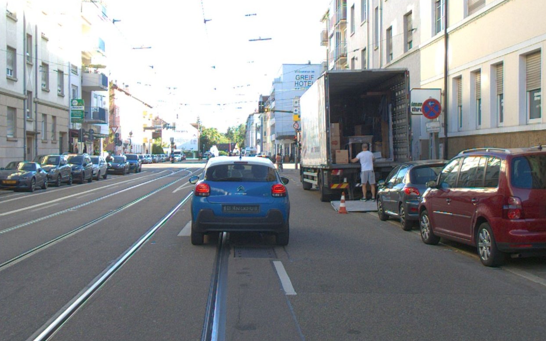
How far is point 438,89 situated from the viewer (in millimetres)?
25305

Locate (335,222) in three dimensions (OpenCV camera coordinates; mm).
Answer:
(1437, 1156, 16396)

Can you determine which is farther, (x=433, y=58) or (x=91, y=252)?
(x=433, y=58)

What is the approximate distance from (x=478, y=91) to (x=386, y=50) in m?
12.8

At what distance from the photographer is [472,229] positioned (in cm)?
1085

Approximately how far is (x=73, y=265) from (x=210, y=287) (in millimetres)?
2515

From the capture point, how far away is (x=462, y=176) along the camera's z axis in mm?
11559

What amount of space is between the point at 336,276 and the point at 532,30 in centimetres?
1171

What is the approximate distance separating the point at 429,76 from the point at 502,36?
24.4 feet

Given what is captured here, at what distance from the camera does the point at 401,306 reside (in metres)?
7.39

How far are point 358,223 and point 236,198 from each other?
5693 millimetres

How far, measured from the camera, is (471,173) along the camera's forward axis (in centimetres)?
1100

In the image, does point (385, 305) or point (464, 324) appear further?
point (385, 305)

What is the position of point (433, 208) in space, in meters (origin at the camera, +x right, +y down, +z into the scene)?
(2.86, 0.64, 12.65)

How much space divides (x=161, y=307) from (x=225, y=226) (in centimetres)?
427

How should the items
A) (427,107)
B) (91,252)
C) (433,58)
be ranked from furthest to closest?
(433,58) > (427,107) > (91,252)

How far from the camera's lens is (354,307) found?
7215 mm

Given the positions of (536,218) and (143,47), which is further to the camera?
(143,47)

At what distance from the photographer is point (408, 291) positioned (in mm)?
8165

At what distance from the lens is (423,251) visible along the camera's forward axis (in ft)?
38.2

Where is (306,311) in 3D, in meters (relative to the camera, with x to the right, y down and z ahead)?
(0.33, 1.33, 7.07)

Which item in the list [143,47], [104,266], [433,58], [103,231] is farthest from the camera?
[143,47]

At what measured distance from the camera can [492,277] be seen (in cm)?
915
